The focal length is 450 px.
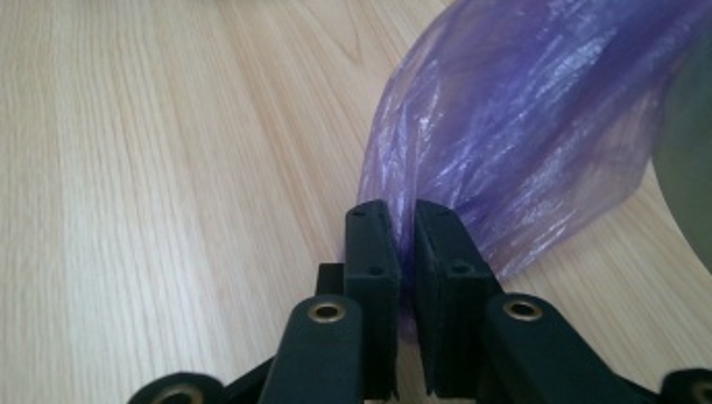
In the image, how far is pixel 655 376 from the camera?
0.110m

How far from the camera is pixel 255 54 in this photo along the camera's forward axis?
0.547 ft

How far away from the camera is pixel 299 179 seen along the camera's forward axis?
136mm

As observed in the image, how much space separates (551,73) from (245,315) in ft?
0.345

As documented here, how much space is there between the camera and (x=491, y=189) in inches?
4.39

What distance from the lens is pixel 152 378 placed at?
104mm

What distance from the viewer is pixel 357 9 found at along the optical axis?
18.5cm

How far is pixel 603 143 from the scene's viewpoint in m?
0.131

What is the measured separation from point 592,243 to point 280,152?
0.097 m

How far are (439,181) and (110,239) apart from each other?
8.9cm

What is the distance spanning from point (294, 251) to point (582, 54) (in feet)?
0.322

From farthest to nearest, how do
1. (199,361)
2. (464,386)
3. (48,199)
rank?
(48,199), (199,361), (464,386)

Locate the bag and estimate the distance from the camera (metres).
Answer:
[530,100], 0.121 metres

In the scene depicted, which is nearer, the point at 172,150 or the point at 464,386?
the point at 464,386

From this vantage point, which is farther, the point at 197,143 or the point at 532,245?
the point at 197,143

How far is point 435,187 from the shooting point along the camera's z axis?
0.106 metres

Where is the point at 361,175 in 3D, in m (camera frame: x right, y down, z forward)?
(0.002, -0.008, 0.131)

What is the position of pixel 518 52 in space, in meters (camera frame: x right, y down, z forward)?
(0.047, -0.043, 0.129)
